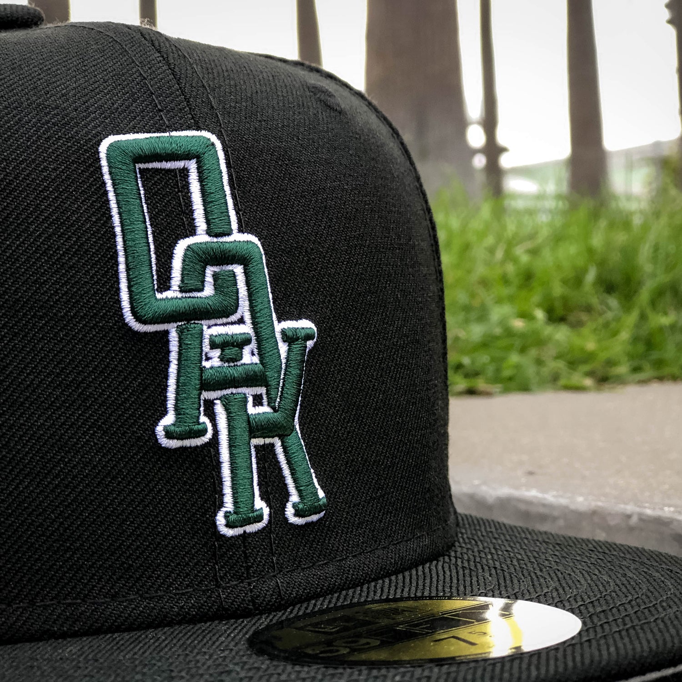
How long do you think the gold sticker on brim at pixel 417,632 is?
About 5.0 cm

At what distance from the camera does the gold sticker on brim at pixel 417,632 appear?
About 21.1 cm

